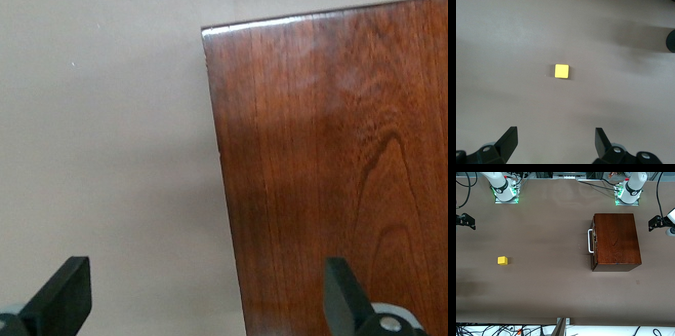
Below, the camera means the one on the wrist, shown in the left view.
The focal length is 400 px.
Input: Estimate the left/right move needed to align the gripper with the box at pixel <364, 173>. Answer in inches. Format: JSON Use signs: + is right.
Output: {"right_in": 5.1}
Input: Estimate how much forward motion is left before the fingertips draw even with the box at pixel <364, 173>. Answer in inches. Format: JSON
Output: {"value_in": 7.7}
